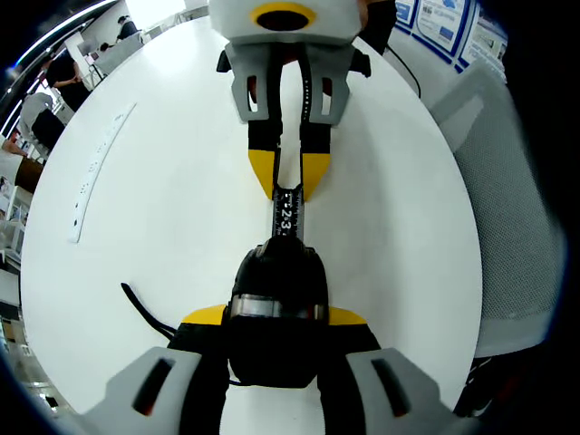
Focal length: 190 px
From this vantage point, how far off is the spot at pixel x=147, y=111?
234 mm
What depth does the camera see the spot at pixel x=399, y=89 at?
247 mm
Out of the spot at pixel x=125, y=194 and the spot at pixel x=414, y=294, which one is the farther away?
the spot at pixel x=125, y=194
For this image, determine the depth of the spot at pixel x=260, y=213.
167 mm
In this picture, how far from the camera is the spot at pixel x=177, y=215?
167 mm
